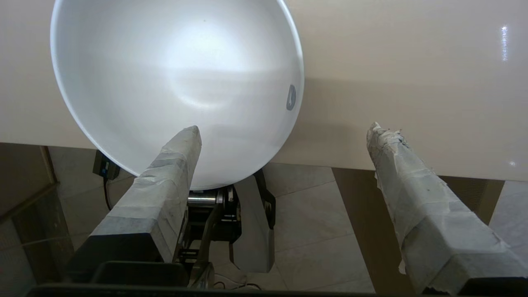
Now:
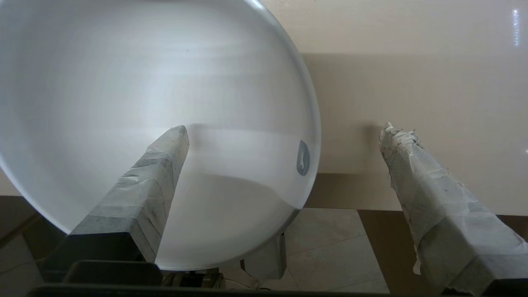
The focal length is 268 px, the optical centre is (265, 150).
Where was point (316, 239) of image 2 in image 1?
[305, 237]
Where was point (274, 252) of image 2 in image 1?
[263, 246]
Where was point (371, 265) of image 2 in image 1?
[357, 264]
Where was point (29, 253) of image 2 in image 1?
[19, 240]
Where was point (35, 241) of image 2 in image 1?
[25, 228]
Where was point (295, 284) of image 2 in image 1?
[283, 281]
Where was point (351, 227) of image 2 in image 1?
[339, 226]
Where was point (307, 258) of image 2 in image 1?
[295, 255]
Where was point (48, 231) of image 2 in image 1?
[38, 219]
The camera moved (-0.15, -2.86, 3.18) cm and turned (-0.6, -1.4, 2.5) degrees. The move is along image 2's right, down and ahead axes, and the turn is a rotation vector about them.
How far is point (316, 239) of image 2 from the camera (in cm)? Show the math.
Match in image 1: (305, 237)
Lens distortion: small
Without the rotation = (305, 237) rotated by (0.6, 1.4, -2.5) degrees = (315, 232)
Shift in y = 232 - 239 = -7 px, too small to triangulate
Depth ≈ 139.0 cm
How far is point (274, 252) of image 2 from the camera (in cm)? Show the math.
Match in image 1: (263, 246)
Lens distortion: small
Without the rotation = (263, 246) rotated by (0.6, 1.4, -2.5) degrees = (274, 243)
Shift in y = 243 - 252 = -9 px, too small to triangulate
Depth ≈ 110.9 cm
